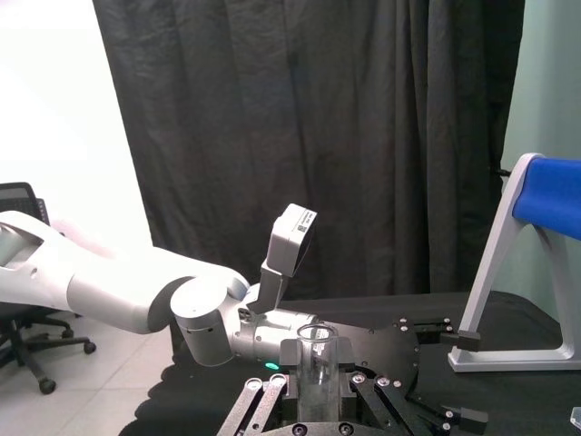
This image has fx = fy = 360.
Distance of the spot at pixel <558, 122> from the lens?
1. 90.8cm 2. 34.4cm 3. 55.9cm
Answer:
1
Which has the larger distance to the camera, the spot at pixel <69, 367> or the spot at pixel <50, 287>?
1. the spot at pixel <50, 287> 2. the spot at pixel <69, 367>
Answer:
2
I need to know which is nearer the camera, the spot at pixel <49, 331> or the spot at pixel <557, 57>.
1. the spot at pixel <49, 331> 2. the spot at pixel <557, 57>
Answer:
2
Estimate depth: the spot at pixel <513, 419>.
1. 10.9cm 2. 38.2cm 3. 16.6cm 4. 25.1cm
Answer:
2
distance from camera to the spot at pixel <231, 221>?
1. 217.4cm 2. 618.1cm 3. 366.6cm 4. 128.9cm
Answer:
4
